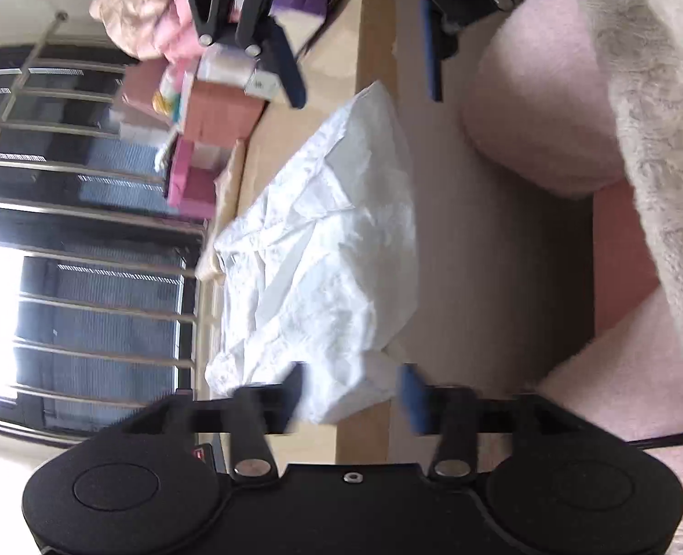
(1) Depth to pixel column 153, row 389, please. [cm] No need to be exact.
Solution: 86 centimetres
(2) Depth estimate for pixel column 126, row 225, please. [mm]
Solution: 853 millimetres
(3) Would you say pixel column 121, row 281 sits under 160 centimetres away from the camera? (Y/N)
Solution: Y
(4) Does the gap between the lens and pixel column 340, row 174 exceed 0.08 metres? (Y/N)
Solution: Y
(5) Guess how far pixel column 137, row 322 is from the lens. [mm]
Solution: 850 millimetres
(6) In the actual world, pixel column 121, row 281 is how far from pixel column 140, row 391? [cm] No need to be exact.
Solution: 33 centimetres
